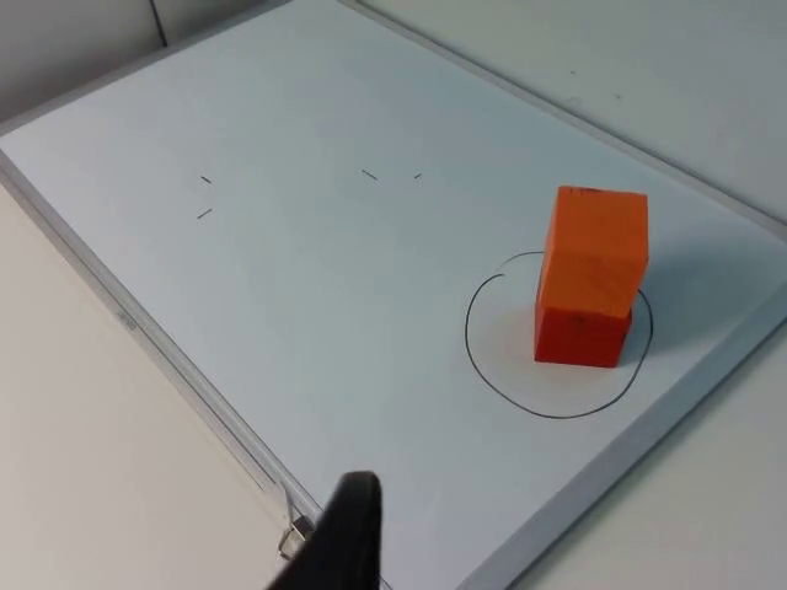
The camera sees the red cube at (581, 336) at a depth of 17.8 inches.
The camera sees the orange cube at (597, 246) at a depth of 15.9 inches.
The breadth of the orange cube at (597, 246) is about 2.1 inches.
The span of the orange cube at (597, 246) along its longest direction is 4.4 inches.
